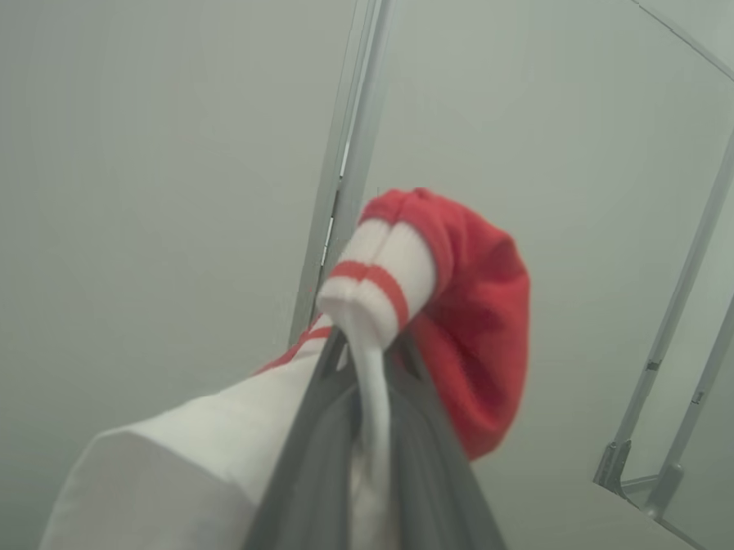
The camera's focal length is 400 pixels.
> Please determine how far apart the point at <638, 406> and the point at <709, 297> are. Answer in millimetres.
360 mm.
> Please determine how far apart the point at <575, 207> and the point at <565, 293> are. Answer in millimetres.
196 mm.
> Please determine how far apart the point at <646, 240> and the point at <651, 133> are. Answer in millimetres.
260 mm.
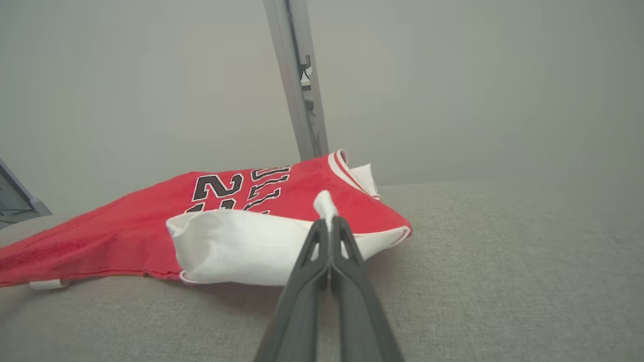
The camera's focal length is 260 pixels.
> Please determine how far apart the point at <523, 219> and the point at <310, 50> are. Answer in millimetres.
465 mm.
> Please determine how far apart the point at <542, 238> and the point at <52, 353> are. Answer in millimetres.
410 mm.
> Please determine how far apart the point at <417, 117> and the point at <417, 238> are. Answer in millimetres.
382 mm.
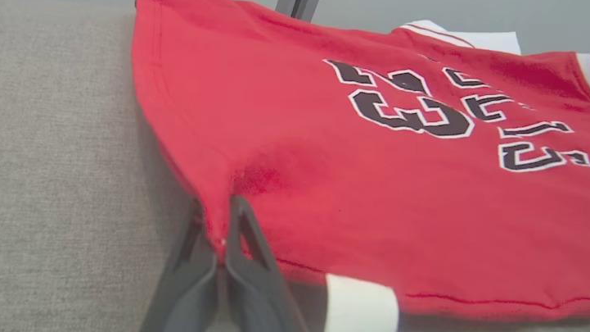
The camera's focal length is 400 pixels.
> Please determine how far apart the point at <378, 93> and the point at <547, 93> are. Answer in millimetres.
164 mm.
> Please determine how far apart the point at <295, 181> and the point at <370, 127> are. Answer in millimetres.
84 mm.
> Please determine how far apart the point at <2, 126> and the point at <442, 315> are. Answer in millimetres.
213 mm.
